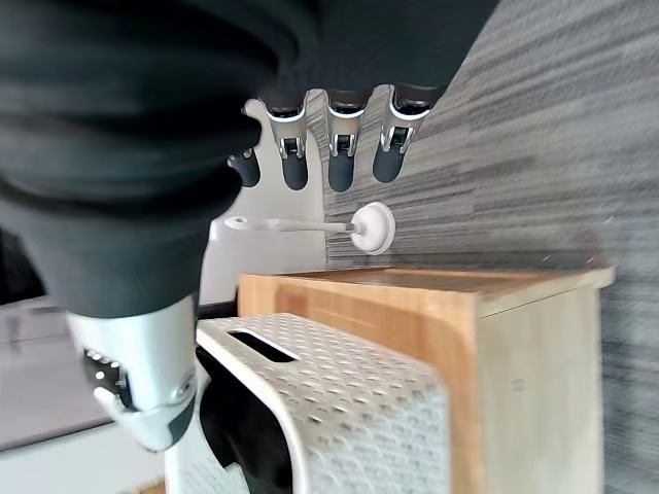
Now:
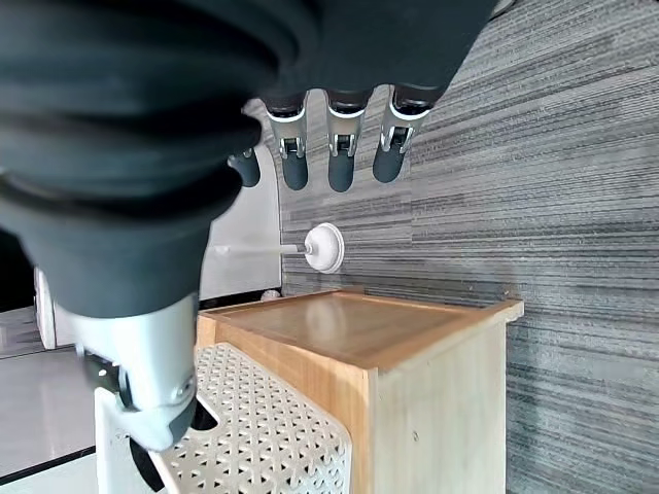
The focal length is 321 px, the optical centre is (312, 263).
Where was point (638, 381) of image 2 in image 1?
out of view
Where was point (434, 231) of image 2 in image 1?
[499, 199]
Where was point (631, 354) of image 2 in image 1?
out of view
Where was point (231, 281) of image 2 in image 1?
[277, 263]
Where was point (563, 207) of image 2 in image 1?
[657, 159]
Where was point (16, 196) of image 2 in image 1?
on the gripper
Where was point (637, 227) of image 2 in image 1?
out of view
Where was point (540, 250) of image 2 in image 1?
[629, 210]
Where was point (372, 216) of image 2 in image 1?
[426, 191]
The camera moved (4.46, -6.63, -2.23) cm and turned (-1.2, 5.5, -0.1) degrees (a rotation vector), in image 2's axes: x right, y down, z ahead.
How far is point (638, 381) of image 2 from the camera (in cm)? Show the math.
Match in image 1: out of view, so can't triangulate
Depth by eye ≈ 43.9 cm
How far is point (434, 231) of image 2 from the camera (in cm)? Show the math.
Match in image 1: (499, 199)
Lens distortion: small
With the camera's turn undone = (499, 199) rotated by (1.2, -5.5, 0.1) degrees = (461, 196)
Parallax in y = 196 − 231 = -35 px
Pixels from centre = 196 − 263 = -67 px
Depth = (focal length × move down − pixels from centre × move ahead) ÷ parallax = (321 × (-6.63) − (-67) × (-2.23)) ÷ (-35) = (-2128.23 − 149.41) ÷ (-35) = -2277.64 ÷ (-35) = 65.1 cm
